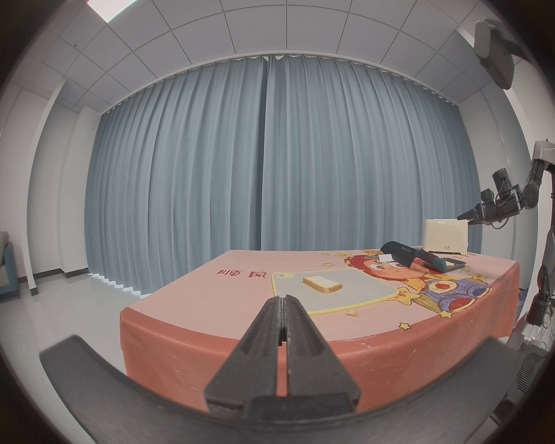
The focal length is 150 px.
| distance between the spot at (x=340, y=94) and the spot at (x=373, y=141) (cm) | 62.6 |
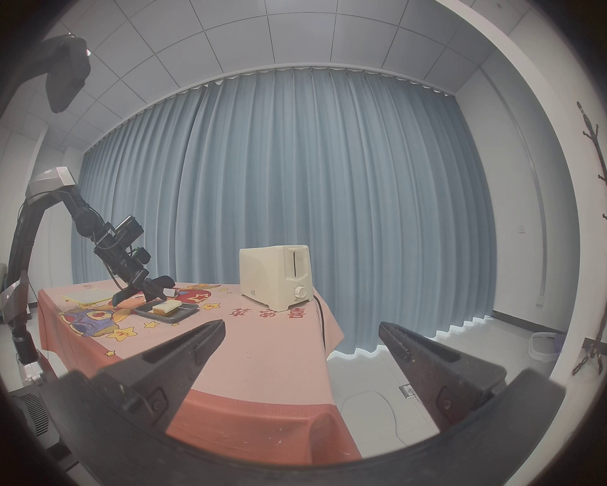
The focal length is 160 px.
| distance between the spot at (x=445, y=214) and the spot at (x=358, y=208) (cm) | 85.0 |
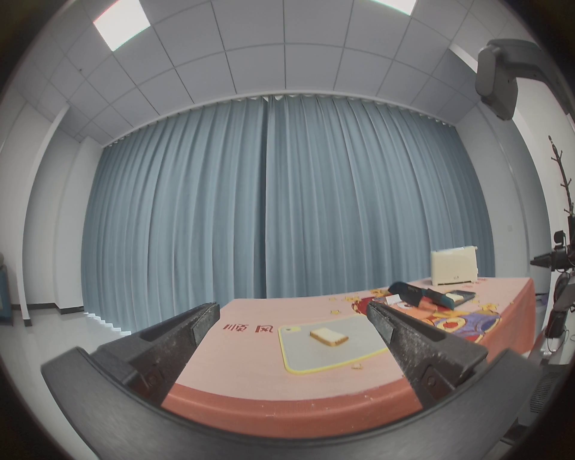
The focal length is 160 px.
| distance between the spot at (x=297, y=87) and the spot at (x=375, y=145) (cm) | 117.7 |
